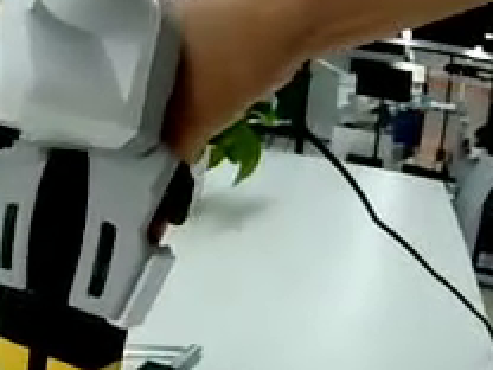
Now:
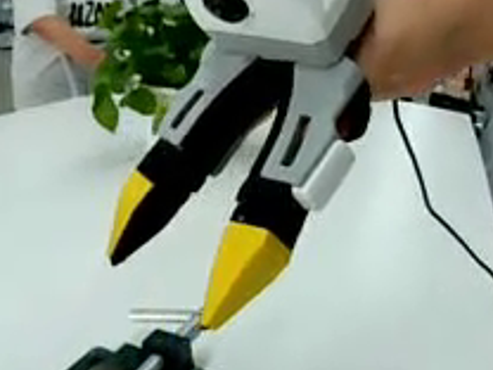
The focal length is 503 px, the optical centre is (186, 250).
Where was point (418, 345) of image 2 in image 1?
out of view
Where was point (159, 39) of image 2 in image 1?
hidden
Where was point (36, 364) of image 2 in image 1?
out of view
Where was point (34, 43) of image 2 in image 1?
hidden
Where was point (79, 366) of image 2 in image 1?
out of view
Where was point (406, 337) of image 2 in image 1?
out of view
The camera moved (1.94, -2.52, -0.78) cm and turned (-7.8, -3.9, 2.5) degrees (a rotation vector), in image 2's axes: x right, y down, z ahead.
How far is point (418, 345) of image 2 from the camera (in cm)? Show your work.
Match in image 1: out of view, so can't triangulate
Estimated depth ≈ 39.1 cm
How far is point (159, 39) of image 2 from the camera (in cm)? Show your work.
Match in image 1: hidden, so can't triangulate
Estimated depth ≈ 75.7 cm
